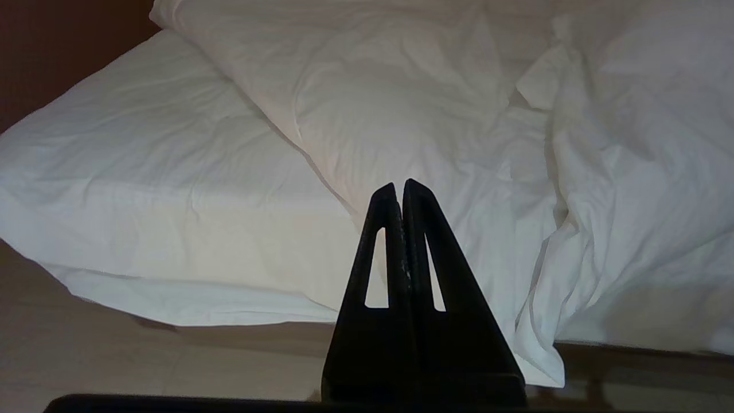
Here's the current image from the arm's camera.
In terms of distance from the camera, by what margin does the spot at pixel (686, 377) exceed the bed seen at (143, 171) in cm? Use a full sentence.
Compared with the bed seen at (143, 171), the spot at pixel (686, 377) is farther from the lens by 24.4 cm.
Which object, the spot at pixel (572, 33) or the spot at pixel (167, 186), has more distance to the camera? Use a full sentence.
Of the pair the spot at pixel (572, 33) and the spot at pixel (167, 186), the one farther out is the spot at pixel (572, 33).
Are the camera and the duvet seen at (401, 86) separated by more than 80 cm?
no
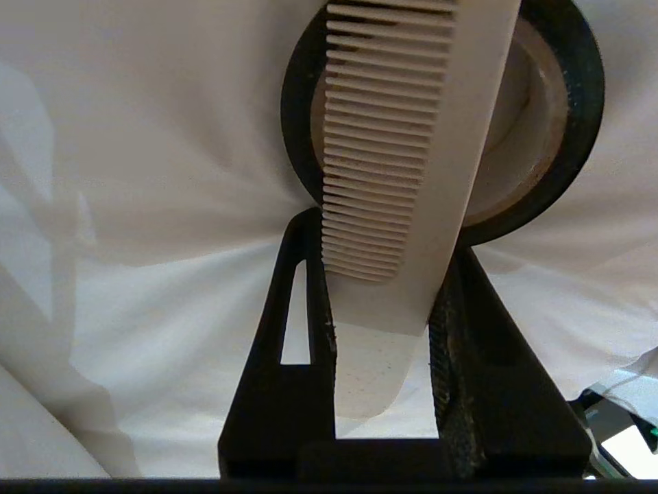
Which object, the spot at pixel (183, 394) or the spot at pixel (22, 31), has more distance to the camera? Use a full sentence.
Of the pair the spot at pixel (183, 394) and the spot at pixel (22, 31), the one farther out is the spot at pixel (183, 394).
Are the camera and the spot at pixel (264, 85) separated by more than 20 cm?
no
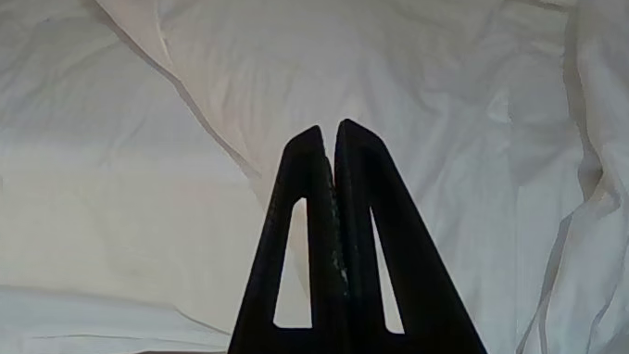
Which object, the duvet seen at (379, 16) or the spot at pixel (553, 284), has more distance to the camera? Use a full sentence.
Of the pair the duvet seen at (379, 16) and the spot at pixel (553, 284), the one farther out is the duvet seen at (379, 16).
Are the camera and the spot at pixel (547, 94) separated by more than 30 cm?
yes
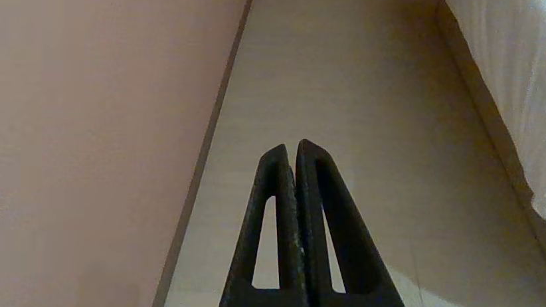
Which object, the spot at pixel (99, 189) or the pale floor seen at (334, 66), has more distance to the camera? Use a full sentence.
Of the pair the spot at pixel (99, 189) and the pale floor seen at (334, 66), the one farther out is the pale floor seen at (334, 66).
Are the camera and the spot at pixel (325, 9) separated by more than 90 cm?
yes
